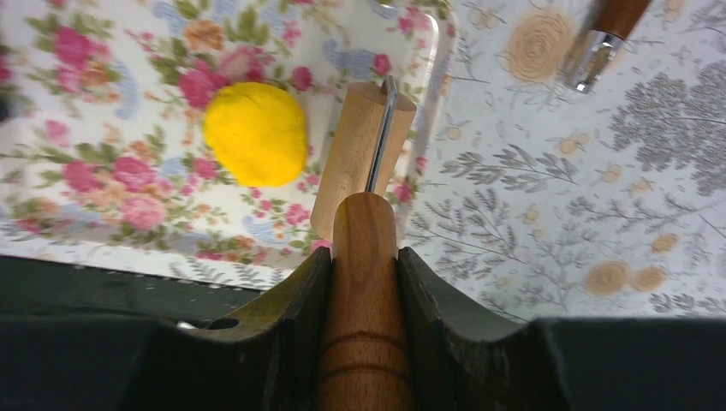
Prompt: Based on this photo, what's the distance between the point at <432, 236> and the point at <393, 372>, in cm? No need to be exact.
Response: Around 22 centimeters.

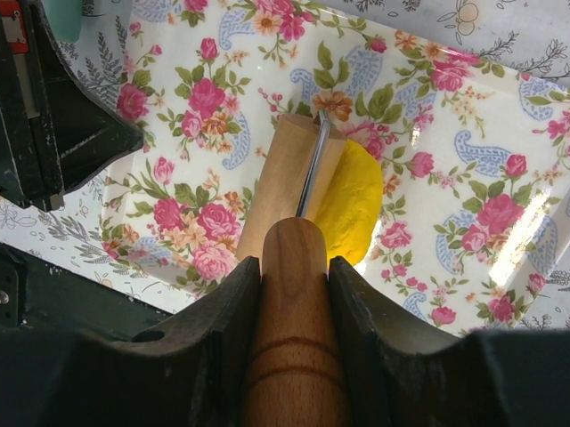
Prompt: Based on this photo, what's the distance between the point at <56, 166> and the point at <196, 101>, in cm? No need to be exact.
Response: Around 10 centimeters.

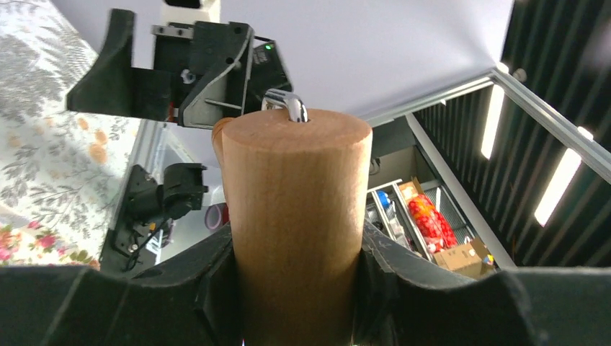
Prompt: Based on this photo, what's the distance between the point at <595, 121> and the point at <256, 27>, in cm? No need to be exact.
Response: Around 251 centimeters.

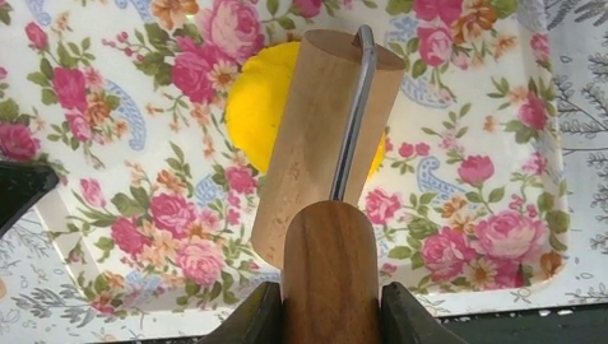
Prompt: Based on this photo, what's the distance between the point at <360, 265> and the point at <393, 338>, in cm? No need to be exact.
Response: Around 3 centimeters.

